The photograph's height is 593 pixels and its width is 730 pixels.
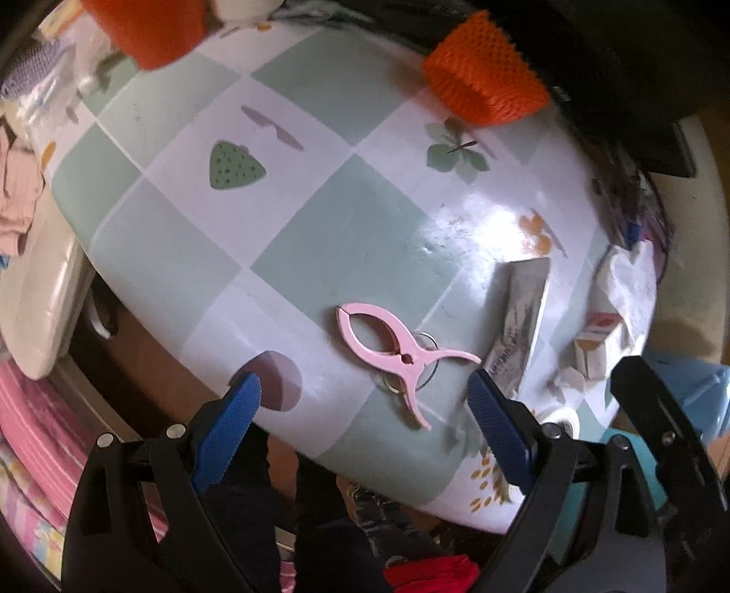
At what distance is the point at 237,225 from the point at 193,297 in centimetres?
4.9

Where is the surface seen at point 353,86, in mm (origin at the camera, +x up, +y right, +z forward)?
(148, -6, 157)

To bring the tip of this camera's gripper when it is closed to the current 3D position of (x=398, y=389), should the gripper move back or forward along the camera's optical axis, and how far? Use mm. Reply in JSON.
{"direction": "forward", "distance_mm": 37}

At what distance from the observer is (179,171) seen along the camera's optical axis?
0.14 meters

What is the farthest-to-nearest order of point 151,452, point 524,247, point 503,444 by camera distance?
point 524,247 → point 503,444 → point 151,452

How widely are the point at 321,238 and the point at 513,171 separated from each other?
15.8cm

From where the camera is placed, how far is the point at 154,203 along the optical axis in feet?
0.44

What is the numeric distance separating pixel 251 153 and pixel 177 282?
89mm

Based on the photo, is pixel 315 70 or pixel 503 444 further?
pixel 315 70

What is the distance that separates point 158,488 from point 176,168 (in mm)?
174

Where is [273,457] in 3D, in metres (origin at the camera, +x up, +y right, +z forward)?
(-0.567, -0.314, 0.841)

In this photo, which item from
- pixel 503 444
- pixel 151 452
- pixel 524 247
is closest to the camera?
pixel 151 452

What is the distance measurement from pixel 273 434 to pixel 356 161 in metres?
0.18

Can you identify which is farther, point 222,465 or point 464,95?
point 464,95

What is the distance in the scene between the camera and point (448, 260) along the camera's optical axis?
0.568ft

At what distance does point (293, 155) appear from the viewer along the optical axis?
0.15 metres

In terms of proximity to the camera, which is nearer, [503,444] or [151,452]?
[151,452]

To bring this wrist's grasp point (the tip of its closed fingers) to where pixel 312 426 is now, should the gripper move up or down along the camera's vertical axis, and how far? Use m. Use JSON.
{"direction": "down", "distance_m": 0.044}

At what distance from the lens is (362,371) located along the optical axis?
0.534 ft

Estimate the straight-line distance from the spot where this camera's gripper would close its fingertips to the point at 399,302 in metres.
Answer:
0.05

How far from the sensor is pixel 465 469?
18.1 centimetres

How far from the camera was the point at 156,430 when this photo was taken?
2.514 ft

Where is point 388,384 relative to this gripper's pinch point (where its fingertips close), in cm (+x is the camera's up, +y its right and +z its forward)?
(-1.8, 1.6, 3.6)

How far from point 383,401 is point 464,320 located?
7.4 centimetres

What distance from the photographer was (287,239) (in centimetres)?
15.3

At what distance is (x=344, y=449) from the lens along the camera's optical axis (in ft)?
0.53

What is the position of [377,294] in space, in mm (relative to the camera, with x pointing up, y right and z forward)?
(2, 8, 165)
